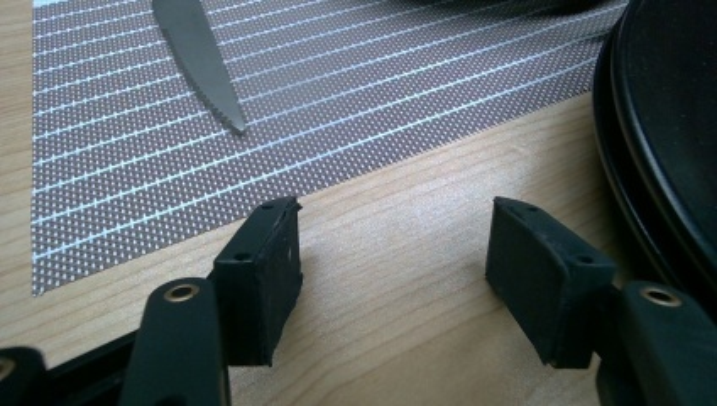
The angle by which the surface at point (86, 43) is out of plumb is 90 degrees.
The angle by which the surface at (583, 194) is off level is 0 degrees.
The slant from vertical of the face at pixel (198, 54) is 89 degrees.
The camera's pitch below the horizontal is 59 degrees.
